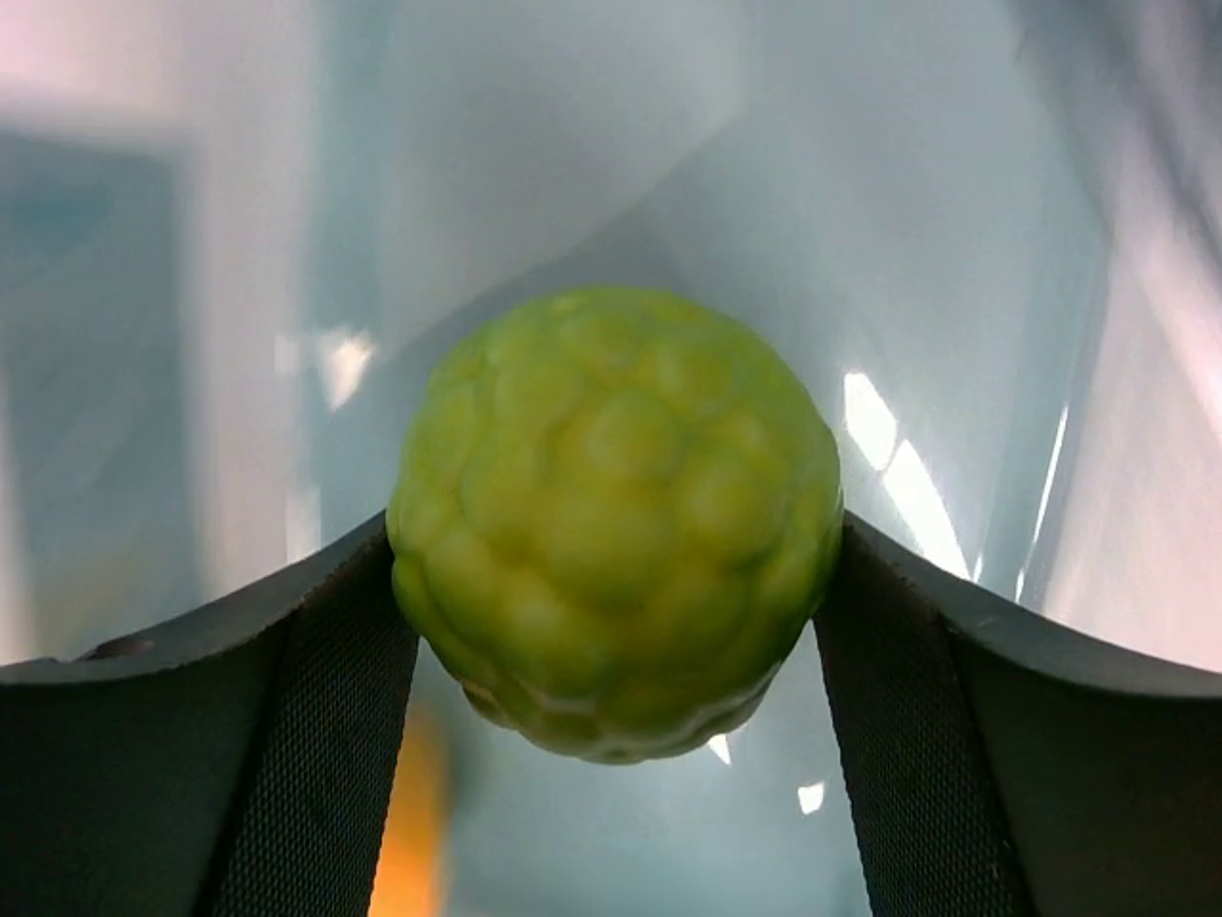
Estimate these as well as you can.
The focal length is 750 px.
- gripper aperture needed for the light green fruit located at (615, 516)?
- 6.8 cm
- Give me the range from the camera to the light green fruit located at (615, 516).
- 9.5 cm
